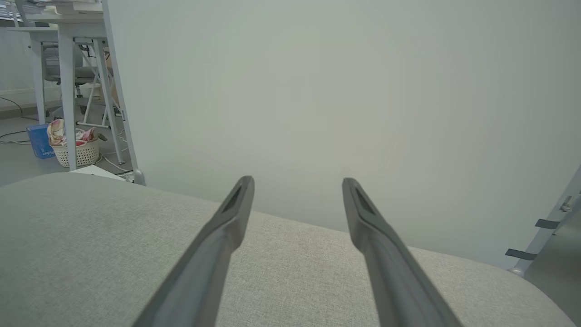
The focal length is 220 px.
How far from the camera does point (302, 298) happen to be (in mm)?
273

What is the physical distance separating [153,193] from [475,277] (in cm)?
61.2

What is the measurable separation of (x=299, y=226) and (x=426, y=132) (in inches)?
13.14

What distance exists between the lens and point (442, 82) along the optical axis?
1.415 ft

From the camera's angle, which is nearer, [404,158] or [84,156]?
[404,158]

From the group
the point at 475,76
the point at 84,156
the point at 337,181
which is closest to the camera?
the point at 475,76

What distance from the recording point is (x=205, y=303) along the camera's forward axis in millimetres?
63

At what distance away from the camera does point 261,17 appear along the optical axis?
494 millimetres

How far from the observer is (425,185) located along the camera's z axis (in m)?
0.51

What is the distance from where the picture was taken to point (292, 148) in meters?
0.58

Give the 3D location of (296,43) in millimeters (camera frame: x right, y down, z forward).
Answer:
(16, -263, 492)

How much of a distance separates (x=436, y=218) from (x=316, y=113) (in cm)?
38.0

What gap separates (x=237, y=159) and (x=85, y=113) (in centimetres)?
271.3

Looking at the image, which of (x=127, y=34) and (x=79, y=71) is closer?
(x=127, y=34)

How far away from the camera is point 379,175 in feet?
1.75

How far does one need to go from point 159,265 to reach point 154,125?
55.2 cm

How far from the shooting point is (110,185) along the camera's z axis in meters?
0.50

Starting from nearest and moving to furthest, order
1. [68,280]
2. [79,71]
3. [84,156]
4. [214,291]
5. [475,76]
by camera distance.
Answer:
[214,291], [68,280], [475,76], [84,156], [79,71]

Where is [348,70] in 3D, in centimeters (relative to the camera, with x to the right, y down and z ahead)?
(12.8, -19.7, 47.7)

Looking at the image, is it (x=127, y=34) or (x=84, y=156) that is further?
(x=84, y=156)

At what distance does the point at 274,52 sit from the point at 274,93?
9.1 centimetres

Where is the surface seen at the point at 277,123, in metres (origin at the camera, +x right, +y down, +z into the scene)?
(-0.030, -0.100, 0.569)

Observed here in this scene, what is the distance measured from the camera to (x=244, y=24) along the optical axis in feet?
1.68
